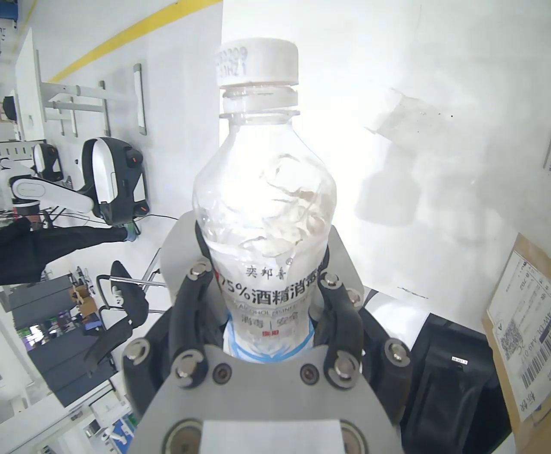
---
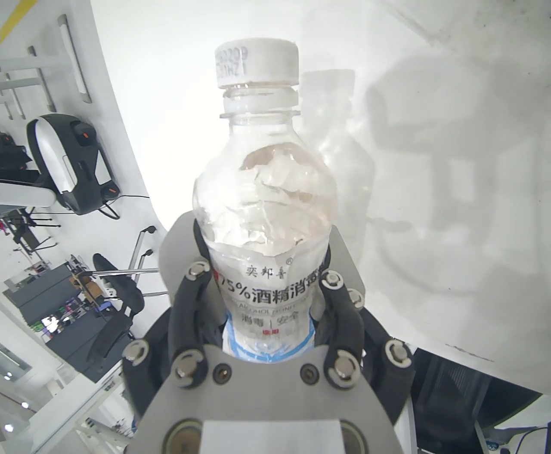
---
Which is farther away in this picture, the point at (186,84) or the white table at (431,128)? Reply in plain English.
The point at (186,84) is more distant.

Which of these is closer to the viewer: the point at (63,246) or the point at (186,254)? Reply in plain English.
The point at (186,254), it seems.

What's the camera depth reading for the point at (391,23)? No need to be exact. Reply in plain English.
Looks like 8 centimeters.

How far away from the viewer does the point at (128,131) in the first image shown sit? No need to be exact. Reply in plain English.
Depth: 167 centimeters.

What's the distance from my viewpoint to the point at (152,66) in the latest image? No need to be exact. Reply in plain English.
The camera is 16 centimeters from the point at (152,66) in the latest image.

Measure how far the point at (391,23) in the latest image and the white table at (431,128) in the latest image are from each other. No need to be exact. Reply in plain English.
~5 centimeters

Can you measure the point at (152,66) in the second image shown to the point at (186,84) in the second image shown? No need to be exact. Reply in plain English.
The distance is about 4 centimeters.

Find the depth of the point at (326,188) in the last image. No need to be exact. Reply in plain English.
The depth is 8 centimeters.

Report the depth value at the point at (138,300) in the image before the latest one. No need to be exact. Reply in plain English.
The camera is 138 centimeters from the point at (138,300) in the image before the latest one.

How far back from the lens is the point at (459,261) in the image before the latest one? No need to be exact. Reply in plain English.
I'd estimate 22 centimeters.

